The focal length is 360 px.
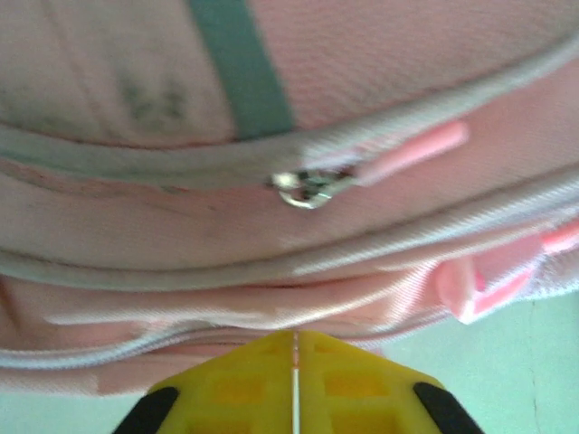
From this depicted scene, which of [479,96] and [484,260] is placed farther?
[484,260]

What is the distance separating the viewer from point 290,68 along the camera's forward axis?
3.09 inches

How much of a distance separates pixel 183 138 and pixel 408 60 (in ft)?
0.176

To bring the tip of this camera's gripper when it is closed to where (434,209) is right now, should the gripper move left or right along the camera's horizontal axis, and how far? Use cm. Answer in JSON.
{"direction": "right", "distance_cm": 3.5}

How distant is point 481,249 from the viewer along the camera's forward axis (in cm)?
10.0

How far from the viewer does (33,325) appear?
9.9cm

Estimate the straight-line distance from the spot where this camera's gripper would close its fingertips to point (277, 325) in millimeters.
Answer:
9

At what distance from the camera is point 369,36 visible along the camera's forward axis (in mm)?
80

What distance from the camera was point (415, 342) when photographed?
0.203 meters

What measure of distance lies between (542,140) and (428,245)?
0.128ft

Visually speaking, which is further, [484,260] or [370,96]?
[484,260]

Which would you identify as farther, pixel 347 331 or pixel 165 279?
pixel 347 331

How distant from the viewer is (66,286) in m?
0.090

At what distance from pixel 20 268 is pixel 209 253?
46mm

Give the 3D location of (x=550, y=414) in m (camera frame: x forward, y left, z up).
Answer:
(0.255, -0.188, -0.143)

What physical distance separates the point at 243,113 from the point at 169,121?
0.016m

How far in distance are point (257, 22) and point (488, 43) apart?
53 millimetres

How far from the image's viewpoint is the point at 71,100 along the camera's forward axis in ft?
0.249

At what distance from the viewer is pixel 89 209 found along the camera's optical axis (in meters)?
0.087

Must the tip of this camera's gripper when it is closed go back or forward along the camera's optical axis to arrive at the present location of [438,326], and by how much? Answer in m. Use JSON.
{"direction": "forward", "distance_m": 0.115}

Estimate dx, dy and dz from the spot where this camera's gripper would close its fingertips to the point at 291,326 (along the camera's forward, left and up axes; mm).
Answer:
(15, 1, 1)

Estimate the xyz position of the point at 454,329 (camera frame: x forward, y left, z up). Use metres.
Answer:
(0.213, -0.099, -0.068)

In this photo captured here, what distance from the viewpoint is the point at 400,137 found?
8.3 centimetres

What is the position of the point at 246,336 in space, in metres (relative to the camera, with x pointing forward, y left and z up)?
(0.117, 0.014, -0.040)

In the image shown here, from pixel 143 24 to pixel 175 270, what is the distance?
5.7cm
